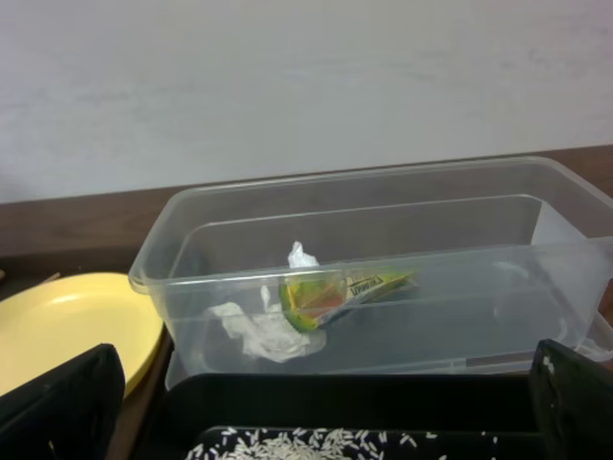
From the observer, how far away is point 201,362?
299 millimetres

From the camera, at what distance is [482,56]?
1.775ft

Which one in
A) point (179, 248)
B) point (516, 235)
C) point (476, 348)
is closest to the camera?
point (476, 348)

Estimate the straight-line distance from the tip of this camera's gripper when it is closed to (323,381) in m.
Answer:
0.170

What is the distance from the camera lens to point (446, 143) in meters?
0.603

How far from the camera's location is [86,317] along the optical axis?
382 mm

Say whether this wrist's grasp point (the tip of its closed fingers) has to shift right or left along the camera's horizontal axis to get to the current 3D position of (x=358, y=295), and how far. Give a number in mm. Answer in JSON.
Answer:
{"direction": "right", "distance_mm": 30}

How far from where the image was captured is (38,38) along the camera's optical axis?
0.529 metres

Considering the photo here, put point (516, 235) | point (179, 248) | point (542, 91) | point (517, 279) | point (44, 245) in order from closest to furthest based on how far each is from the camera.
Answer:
point (517, 279) → point (179, 248) → point (516, 235) → point (44, 245) → point (542, 91)

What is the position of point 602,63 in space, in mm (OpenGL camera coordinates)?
(403, 227, -546)

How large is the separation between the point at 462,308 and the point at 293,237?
0.524 feet

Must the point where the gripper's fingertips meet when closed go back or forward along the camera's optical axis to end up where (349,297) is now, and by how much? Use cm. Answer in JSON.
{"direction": "forward", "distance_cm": 16.7}

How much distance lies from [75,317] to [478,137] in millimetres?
555

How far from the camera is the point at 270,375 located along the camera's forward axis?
260 mm

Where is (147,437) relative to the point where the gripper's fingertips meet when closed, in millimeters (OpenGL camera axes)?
(-92, -83, -140)

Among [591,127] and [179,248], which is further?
[591,127]

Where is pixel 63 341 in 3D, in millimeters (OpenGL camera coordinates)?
(-208, -96, -358)

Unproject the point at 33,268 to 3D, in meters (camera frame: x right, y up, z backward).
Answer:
(-0.300, -0.043, -0.462)

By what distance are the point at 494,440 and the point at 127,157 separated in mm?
575

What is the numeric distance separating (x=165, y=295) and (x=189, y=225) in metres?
0.095

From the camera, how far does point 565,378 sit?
0.079 metres

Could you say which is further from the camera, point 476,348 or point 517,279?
point 476,348

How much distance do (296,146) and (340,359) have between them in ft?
1.250

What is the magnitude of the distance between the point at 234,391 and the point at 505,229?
27.6 cm

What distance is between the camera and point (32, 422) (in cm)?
7.2

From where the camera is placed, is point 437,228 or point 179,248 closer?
point 179,248

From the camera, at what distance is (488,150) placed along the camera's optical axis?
0.609 meters
